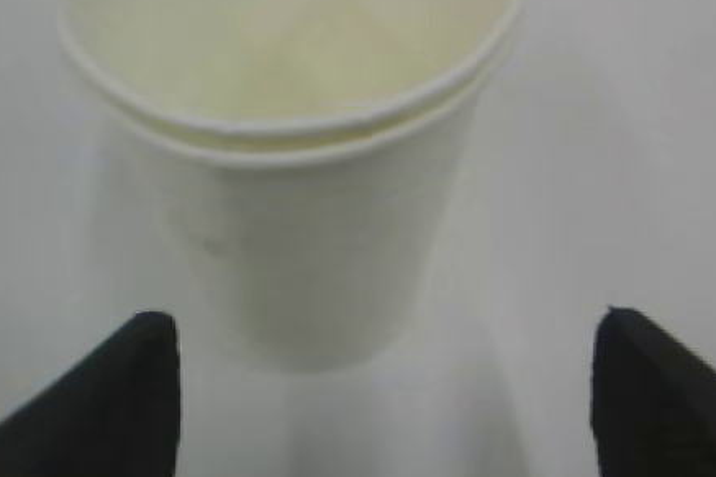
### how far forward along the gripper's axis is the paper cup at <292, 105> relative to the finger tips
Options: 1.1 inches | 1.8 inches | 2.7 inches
2.7 inches

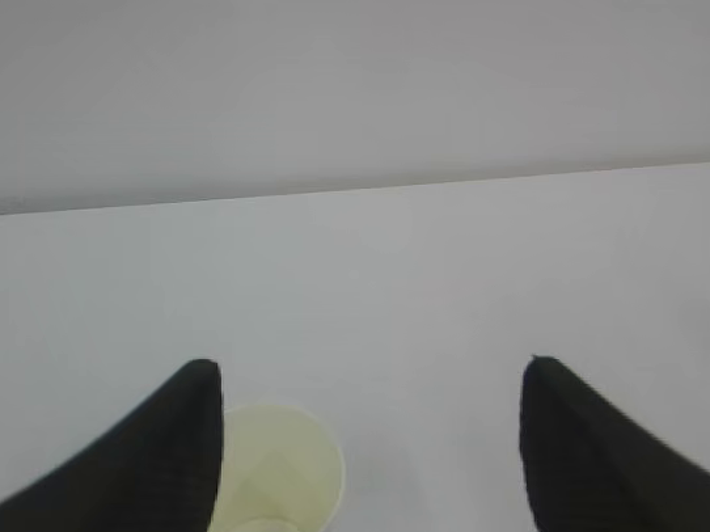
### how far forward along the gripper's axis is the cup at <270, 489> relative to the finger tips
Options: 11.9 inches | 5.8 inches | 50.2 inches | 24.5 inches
5.8 inches

